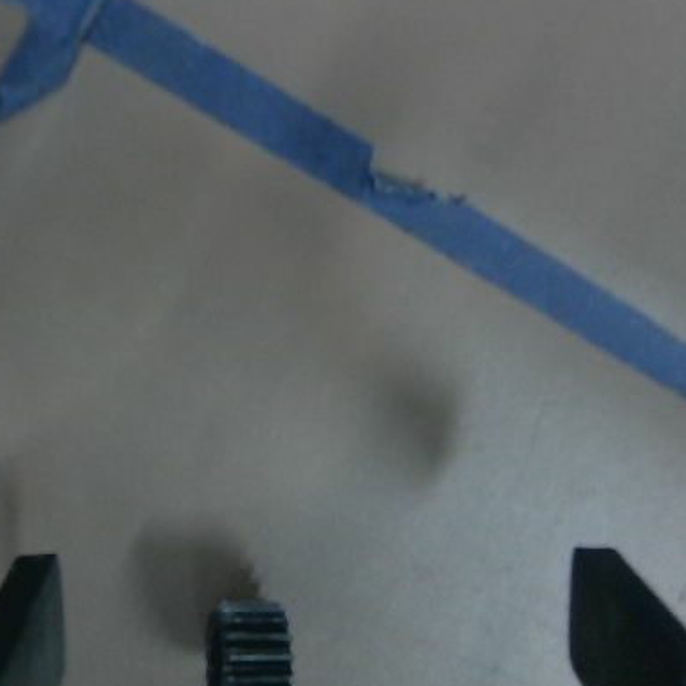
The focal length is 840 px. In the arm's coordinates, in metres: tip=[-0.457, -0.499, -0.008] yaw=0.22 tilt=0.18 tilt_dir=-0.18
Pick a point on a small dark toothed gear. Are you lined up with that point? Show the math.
Small dark toothed gear: pixel (250, 643)
Where the gripper would land: (307, 563)
Error right in the image ≈ -0.014 m
Error up in the image ≈ -0.007 m
Image right, in the arm's axes = (cos(yaw), sin(yaw)) = (cos(0.22), sin(0.22)) = (0.976, 0.218)
Image up, in the arm's axes = (-sin(yaw), cos(yaw)) = (-0.218, 0.976)
Move = error right * image right + error up * image up = -0.014 * (0.976, 0.218) + (-0.007) * (-0.218, 0.976) = (-0.012, -0.010) m
New position = tip + move = (-0.457, -0.499) + (-0.012, -0.010) = (-0.469, -0.509) m
Length of the move = sqrt((-0.012)^2 + (-0.010)^2) = 0.016 m
Lined up (within 0.02 m)? 0.016 < 0.02, so yes
